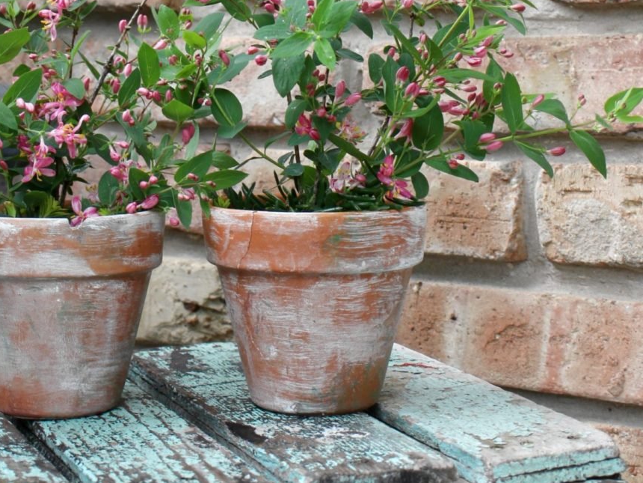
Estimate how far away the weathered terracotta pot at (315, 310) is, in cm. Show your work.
Edge pixels: (203, 231), (425, 231)
Real size ~ 11.1 cm
Size in the image = 425 - 203 = 222 px
Focal length ~ 2210 px
Depth = focal length * real size / size in the image = 2210 * 11.1 / 222 = 110.5 cm
